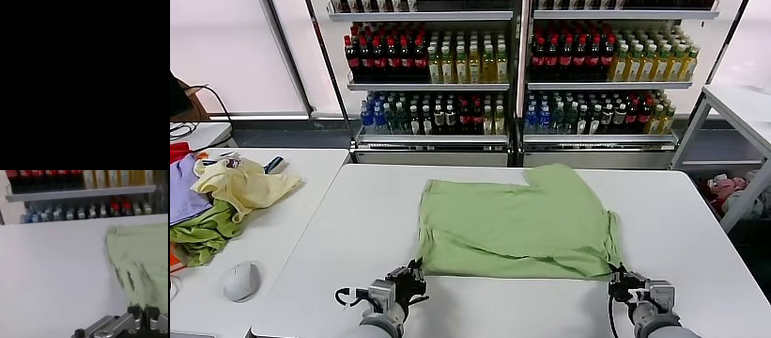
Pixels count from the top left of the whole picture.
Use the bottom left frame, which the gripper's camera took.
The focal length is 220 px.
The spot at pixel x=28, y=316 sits 27.9 cm from the camera.
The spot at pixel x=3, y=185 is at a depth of 140.7 cm.
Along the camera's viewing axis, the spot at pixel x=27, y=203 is 172.3 cm out.
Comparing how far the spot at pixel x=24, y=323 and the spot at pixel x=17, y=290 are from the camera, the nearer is the spot at pixel x=24, y=323.
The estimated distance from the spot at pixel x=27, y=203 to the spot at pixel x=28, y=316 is 155.1 cm.
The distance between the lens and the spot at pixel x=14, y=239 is 50.7 cm.
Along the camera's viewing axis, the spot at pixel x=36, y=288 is 33.1 cm out.
